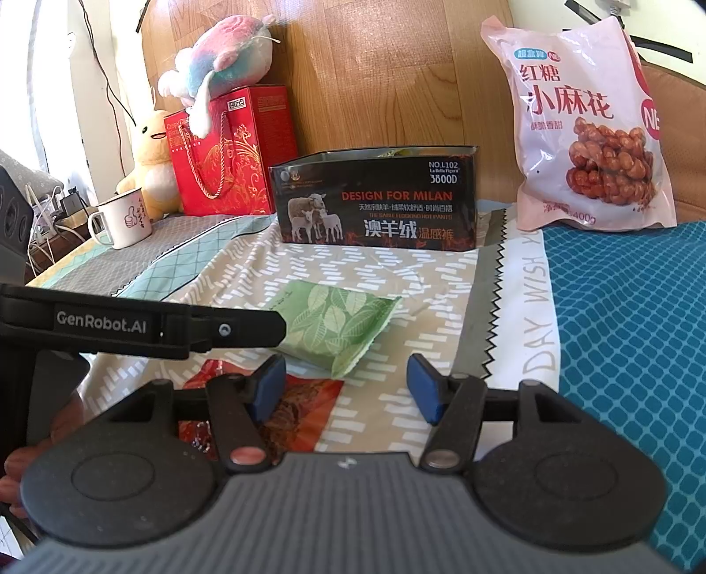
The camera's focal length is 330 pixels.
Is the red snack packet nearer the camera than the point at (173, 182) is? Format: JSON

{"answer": true}

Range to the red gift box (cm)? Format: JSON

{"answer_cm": 44.7}

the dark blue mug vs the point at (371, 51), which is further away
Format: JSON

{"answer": null}

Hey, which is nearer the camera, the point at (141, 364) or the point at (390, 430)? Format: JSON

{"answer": "point at (390, 430)"}

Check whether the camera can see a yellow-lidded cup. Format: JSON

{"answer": false}

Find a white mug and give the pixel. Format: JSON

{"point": [123, 218]}

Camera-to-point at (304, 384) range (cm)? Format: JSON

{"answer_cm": 16.7}

